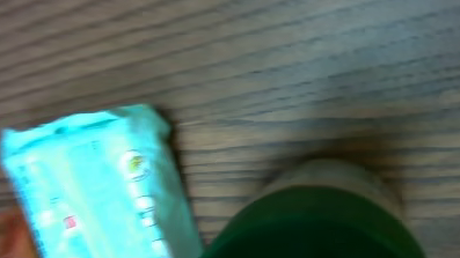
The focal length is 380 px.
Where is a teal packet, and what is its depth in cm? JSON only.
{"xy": [88, 164], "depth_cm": 15.2}
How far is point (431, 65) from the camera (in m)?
0.151
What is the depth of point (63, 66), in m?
0.179
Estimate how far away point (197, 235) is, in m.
0.178
